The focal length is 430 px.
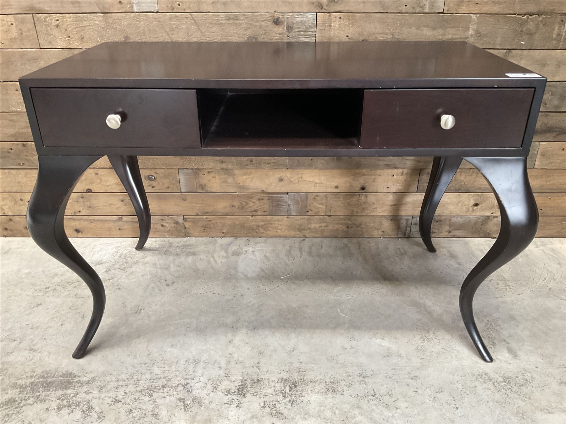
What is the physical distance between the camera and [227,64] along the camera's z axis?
1029mm

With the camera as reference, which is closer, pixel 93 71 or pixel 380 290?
pixel 93 71

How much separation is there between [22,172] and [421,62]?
4.98 feet

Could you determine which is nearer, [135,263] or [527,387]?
[527,387]

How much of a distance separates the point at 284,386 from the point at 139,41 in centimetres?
117

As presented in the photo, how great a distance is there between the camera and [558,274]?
5.08ft

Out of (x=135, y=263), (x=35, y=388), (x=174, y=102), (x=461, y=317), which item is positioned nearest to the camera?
(x=174, y=102)

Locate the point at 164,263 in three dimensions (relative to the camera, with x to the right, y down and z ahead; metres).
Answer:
(-0.45, 0.20, 1.62)

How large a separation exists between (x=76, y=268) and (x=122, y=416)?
393 millimetres

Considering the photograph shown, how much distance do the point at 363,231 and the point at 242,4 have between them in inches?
38.1

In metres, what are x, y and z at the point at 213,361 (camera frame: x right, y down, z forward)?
(-0.19, 0.42, 1.20)

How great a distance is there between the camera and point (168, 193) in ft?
5.59

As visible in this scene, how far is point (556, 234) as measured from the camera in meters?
1.76

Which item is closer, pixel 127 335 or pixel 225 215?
pixel 127 335

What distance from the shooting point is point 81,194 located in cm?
171

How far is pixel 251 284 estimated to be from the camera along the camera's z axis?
4.96 ft

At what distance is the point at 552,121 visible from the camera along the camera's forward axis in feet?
5.04

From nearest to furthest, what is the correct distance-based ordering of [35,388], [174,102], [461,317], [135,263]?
[174,102]
[35,388]
[461,317]
[135,263]

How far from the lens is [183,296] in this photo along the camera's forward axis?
1.45 metres

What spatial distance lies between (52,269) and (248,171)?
2.69 ft

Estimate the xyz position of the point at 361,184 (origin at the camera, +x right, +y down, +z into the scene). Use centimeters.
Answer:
(31, -11, 167)

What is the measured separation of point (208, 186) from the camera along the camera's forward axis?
5.53ft

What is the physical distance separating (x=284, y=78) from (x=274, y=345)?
2.50ft
